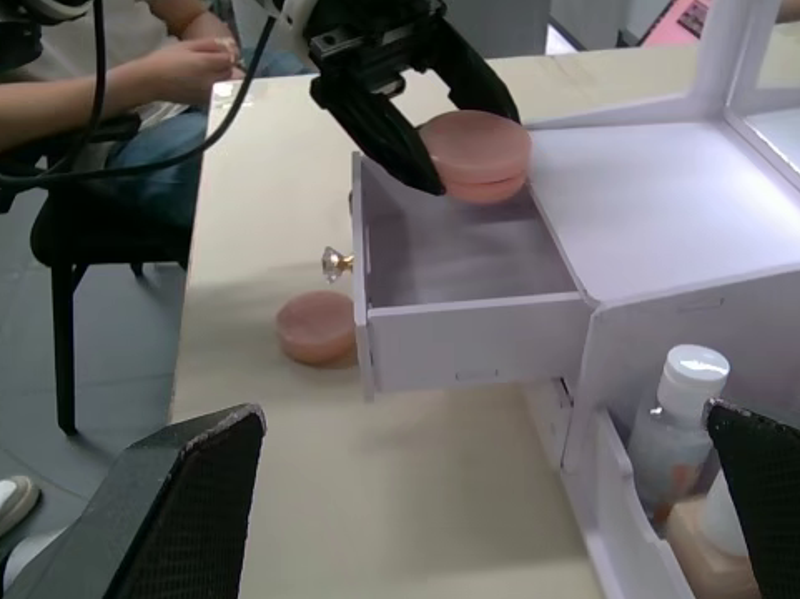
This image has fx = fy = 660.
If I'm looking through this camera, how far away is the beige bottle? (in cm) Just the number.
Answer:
23.4
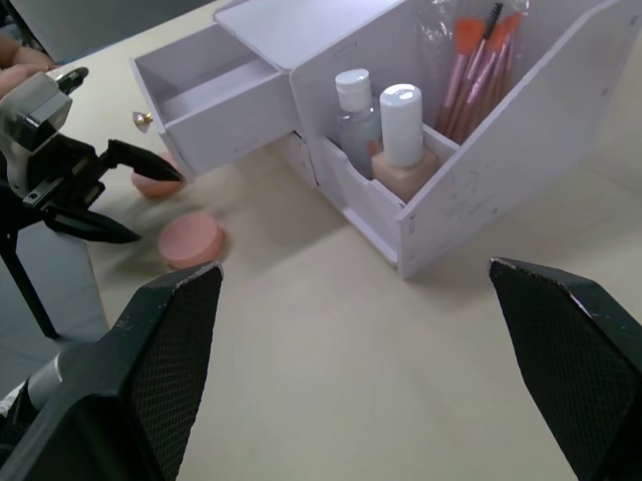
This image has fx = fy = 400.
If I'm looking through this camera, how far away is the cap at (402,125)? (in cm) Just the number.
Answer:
22.8
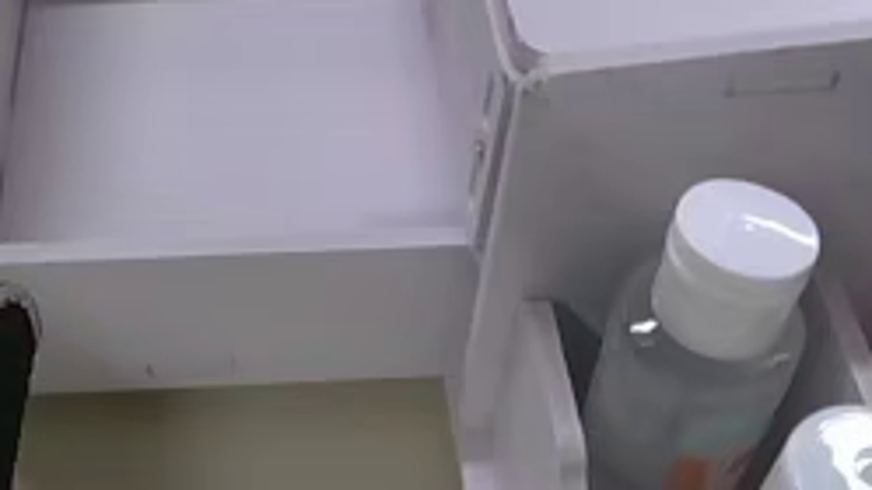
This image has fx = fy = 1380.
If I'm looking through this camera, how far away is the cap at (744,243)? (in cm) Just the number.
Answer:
20.9
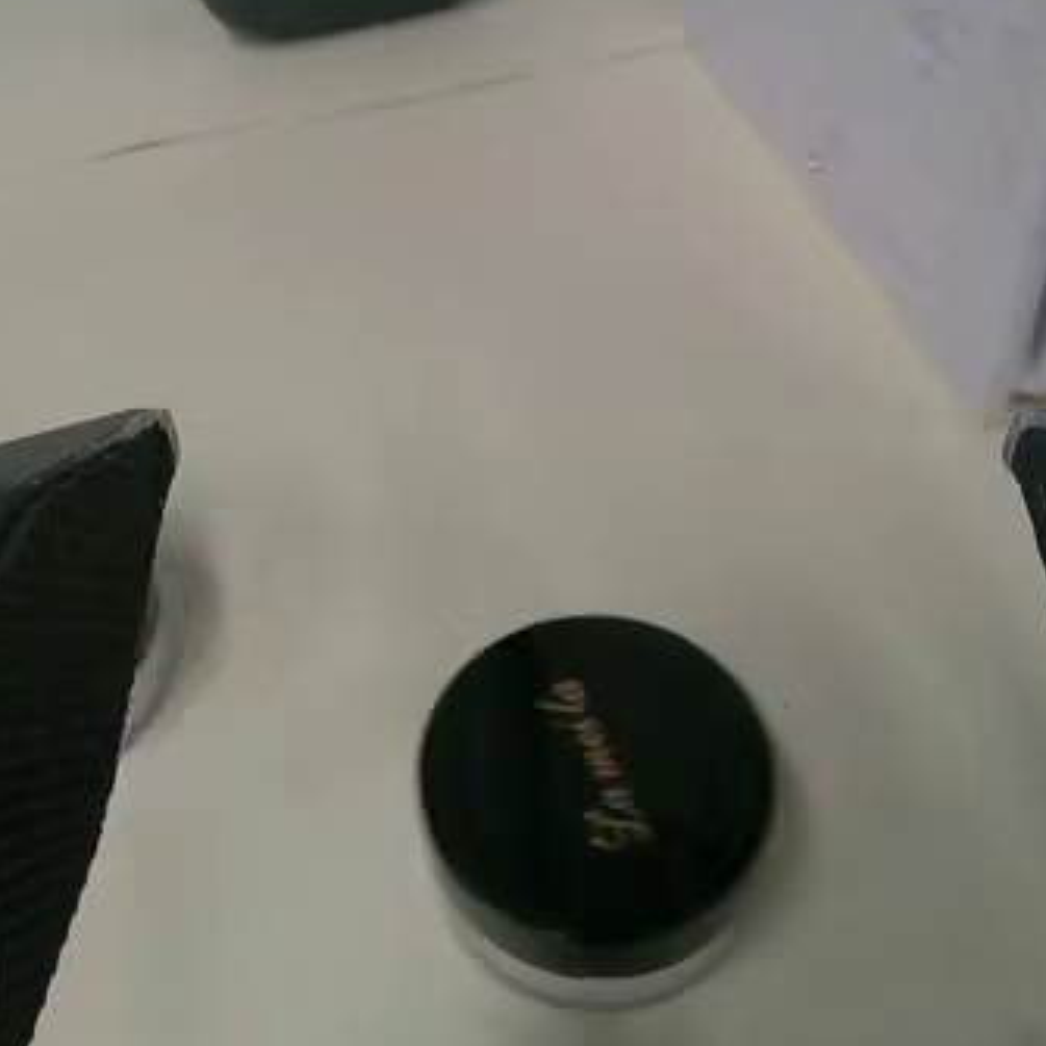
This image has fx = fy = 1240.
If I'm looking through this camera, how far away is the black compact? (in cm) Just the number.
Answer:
17.7
